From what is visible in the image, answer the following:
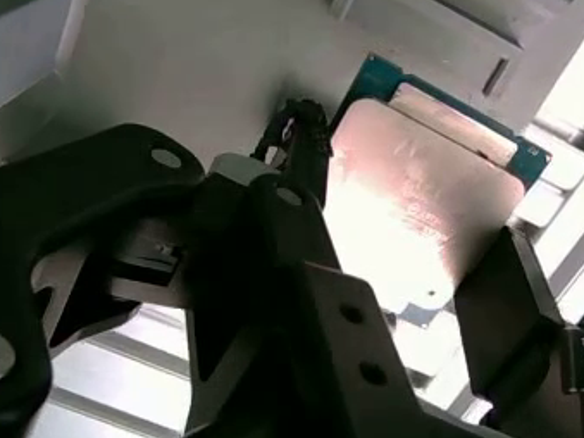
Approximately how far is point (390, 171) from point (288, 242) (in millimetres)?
48

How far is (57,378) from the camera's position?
0.30 meters

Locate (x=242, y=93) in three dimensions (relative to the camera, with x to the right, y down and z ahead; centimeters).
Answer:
(-1.6, -4.0, 22.4)

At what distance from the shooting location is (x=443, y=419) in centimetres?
8.6

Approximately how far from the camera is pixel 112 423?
30.7 cm

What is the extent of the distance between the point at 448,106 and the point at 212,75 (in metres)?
0.10

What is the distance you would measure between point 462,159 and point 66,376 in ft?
0.71

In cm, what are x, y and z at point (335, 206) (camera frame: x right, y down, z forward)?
(1.0, -0.3, 14.8)

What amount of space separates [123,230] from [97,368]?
20.3 cm

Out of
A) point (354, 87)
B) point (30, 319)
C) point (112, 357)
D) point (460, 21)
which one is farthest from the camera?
point (112, 357)

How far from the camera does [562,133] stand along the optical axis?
22.8 cm

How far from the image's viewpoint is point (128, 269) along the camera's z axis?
0.359 ft

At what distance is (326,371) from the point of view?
7.8 cm

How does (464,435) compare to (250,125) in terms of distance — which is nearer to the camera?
(464,435)

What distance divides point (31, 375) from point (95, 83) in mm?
173

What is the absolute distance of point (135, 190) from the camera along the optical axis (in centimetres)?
10.3

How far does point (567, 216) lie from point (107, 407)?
0.687 feet

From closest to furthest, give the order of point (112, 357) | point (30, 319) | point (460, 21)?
1. point (30, 319)
2. point (460, 21)
3. point (112, 357)

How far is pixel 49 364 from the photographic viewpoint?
72mm

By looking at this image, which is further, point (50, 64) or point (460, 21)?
point (50, 64)

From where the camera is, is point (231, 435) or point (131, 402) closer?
point (231, 435)

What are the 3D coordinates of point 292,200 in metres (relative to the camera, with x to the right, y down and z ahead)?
(0.000, -0.003, 0.115)

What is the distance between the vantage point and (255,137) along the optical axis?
231mm
